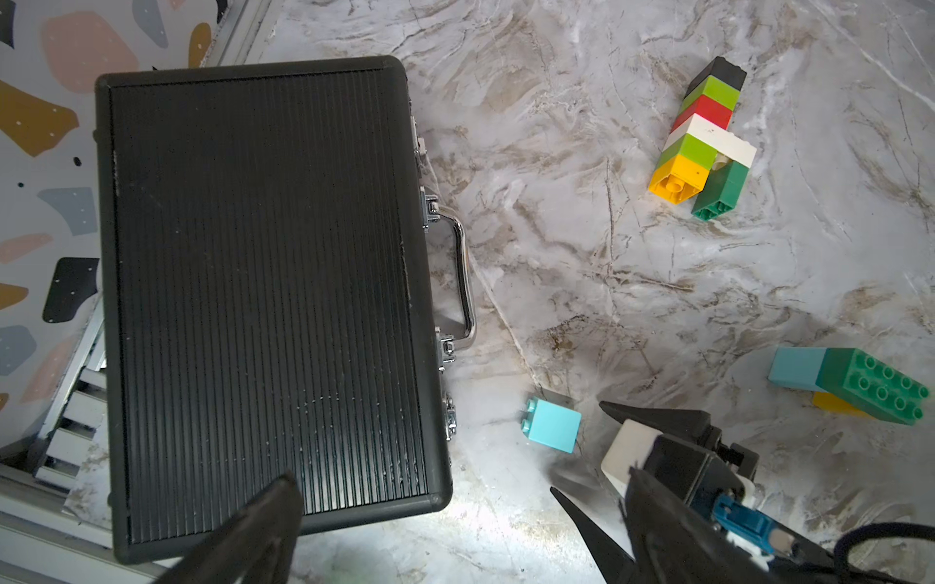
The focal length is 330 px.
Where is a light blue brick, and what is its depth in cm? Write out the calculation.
Pixel: (796, 361)
Endpoints: (795, 388), (798, 347)
Size in pixels = sqrt((798 - 795)**2 + (388 - 347)**2) = 41 px
Real size ~ 3.4 cm
Distance = focal length * real size / size in pixels = 330 * 3.4 / 41 = 27.4 cm
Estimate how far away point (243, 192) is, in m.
0.214
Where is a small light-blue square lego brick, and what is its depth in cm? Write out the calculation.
Pixel: (550, 424)
Endpoints: (526, 416), (576, 433)
Size in pixels = sqrt((576 - 526)**2 + (433 - 416)**2) = 53 px
Real size ~ 4.3 cm
Distance = focal length * real size / size in pixels = 330 * 4.3 / 53 = 26.8 cm
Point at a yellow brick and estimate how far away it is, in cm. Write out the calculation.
Pixel: (680, 177)
Endpoints: (657, 168), (699, 191)
Size in pixels = sqrt((699 - 657)**2 + (191 - 168)**2) = 48 px
Real size ~ 4.0 cm
Distance = focal length * real size / size in pixels = 330 * 4.0 / 48 = 27.5 cm
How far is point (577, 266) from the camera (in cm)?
29.9
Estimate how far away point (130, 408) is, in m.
0.197
